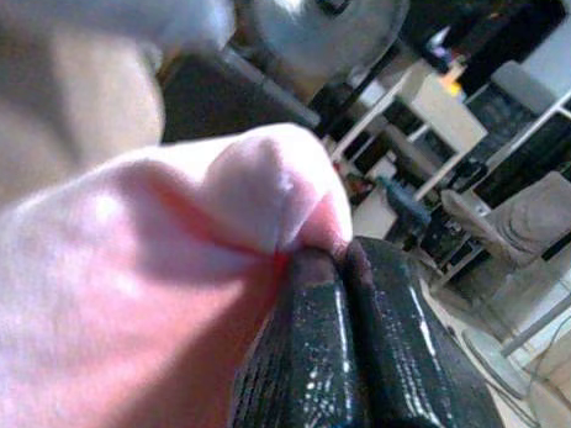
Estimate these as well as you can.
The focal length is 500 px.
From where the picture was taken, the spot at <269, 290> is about 9.6 centimeters away.
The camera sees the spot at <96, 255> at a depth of 9.8 centimeters.
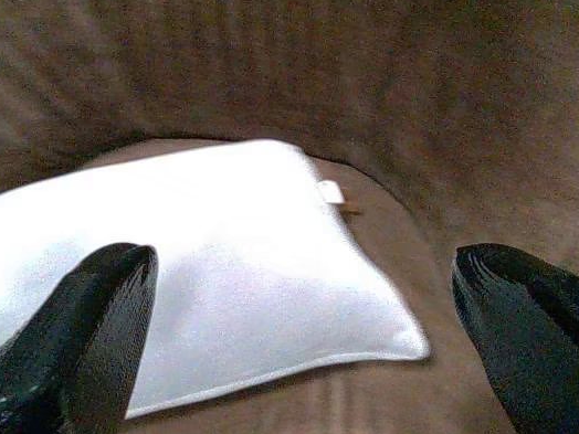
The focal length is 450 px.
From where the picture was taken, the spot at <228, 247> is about 33.1 centimeters away.
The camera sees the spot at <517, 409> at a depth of 8.4 centimeters.
